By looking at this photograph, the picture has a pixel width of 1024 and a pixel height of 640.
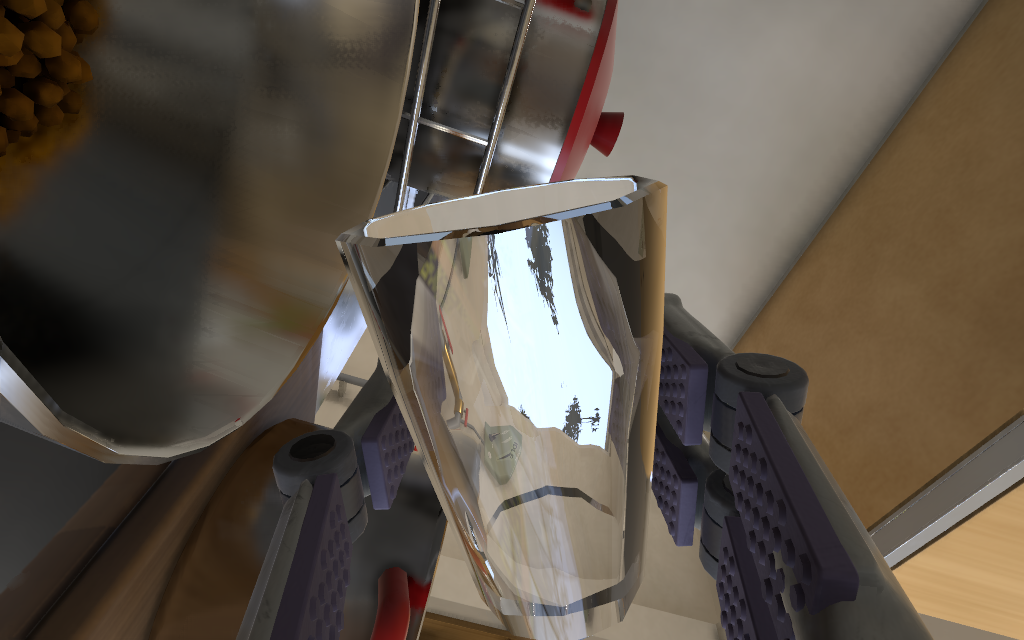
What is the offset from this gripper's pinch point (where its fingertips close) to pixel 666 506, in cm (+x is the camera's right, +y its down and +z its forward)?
(3.1, 2.2, -1.8)

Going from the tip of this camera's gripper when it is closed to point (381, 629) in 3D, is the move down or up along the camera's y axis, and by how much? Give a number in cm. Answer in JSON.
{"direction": "down", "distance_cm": 12.1}

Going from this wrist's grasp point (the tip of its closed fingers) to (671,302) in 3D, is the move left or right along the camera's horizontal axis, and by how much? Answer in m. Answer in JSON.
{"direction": "right", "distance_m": 0.037}

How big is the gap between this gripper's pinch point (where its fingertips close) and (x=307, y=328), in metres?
0.069

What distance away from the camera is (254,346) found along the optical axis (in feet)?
0.431

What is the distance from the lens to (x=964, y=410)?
1.348ft

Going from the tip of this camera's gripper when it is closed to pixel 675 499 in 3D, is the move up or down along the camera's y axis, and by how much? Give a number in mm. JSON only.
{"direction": "down", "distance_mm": 18}

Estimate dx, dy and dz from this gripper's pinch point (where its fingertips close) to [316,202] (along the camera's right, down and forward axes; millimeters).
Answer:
(-69, -59, 32)

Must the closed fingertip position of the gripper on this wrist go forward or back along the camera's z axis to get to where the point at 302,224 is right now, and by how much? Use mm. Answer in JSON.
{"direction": "forward", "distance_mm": 29}

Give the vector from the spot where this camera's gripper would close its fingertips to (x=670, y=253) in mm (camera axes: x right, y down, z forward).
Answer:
(226, -117, 580)

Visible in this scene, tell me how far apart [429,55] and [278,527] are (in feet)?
0.897

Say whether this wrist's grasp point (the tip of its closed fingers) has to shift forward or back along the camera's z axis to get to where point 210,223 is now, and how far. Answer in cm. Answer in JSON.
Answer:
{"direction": "forward", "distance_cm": 2.1}

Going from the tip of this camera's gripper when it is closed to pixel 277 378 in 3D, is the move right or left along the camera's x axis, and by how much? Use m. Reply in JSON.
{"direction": "left", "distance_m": 0.065}

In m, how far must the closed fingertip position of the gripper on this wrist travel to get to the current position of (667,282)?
0.654

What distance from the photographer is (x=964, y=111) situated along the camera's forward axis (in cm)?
49.6

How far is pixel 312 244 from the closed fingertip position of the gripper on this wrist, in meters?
0.087

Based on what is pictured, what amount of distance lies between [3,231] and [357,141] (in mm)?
91

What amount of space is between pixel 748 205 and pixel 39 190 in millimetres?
705

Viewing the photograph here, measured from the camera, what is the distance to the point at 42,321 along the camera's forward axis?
0.108m

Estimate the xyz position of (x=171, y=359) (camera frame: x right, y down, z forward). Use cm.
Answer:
(-8.1, 0.9, 11.6)
